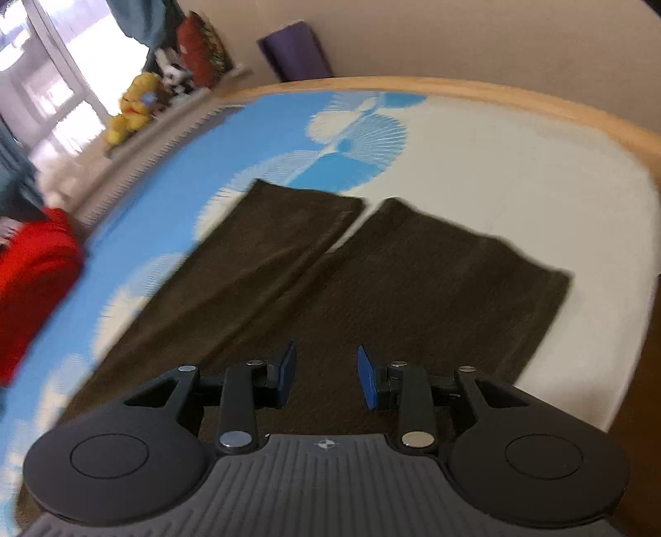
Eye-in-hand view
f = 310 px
(1) Farther one, the spot at 471,59 or the purple roll located at 295,48? Answer in JSON.
Solution: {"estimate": "purple roll located at 295,48"}
(2) Estimate the distance between the camera and the spot at 408,86. (Unit: centimeters) Answer in JSON.
Solution: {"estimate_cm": 49.4}
(3) Can you tell how far the spot at 258,58 is from the camera? (Unit: centimeters) Answer in JSON.
Solution: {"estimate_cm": 102.2}
(4) what depth is the spot at 161,87 at
(Unit: centimeters) Answer in JSON.
Solution: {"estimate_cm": 106.5}
